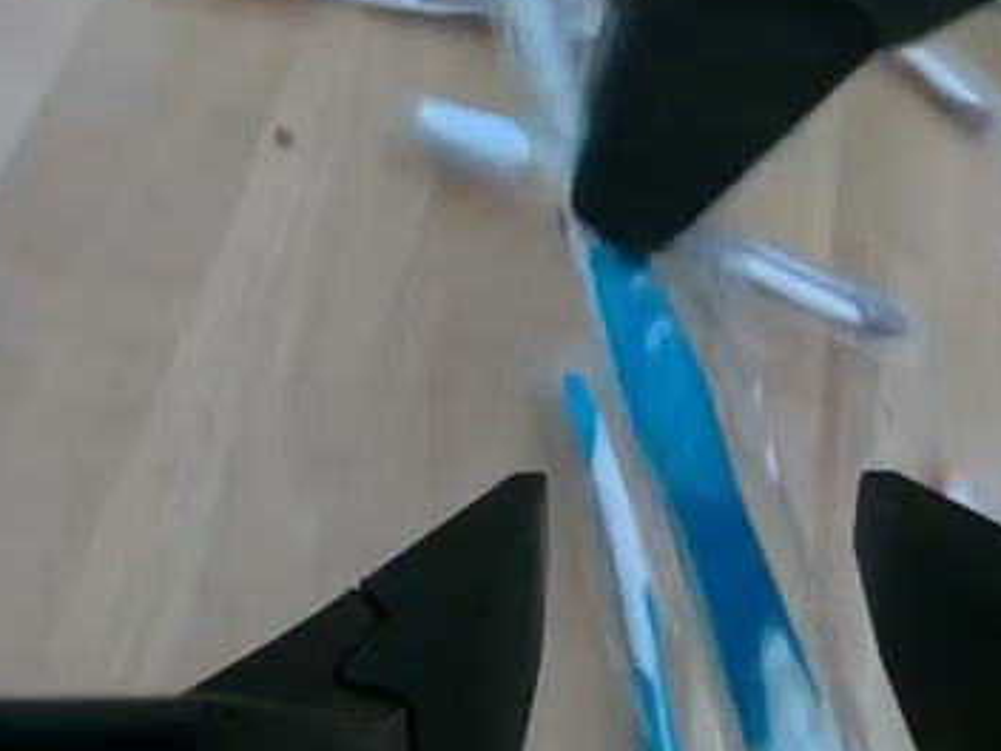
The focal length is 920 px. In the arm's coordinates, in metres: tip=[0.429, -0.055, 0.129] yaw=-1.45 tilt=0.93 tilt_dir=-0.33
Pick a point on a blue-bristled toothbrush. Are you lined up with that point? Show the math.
Blue-bristled toothbrush: pixel (627, 556)
Spot straight below the gripper: (698, 502)
Offset right in the image: about 0.063 m (measured in the arm's xy plane; from this camera angle, the point appears left of the landing spot)
Offset up in the image: about 0.027 m (measured in the arm's xy plane; from this camera angle, the point appears below the landing spot)
Image right, in the arm's axes = (cos(yaw), sin(yaw)) = (cos(-1.45), sin(-1.45)) = (0.121, -0.993)
Image up, in the arm's axes = (-sin(yaw), cos(yaw)) = (0.993, 0.121)
Move = offset right * image right + offset up * image up = 0.063 * (0.121, -0.993) + 0.027 * (0.993, 0.121) = (0.034, -0.059) m
Goal = tip + move = (0.429, -0.055) + (0.034, -0.059) = (0.463, -0.114) m
Length of the move = sqrt(0.034^2 + (-0.059)^2) = 0.068 m
Lined up (within 0.02 m)? 0.068 >= 0.02, so no
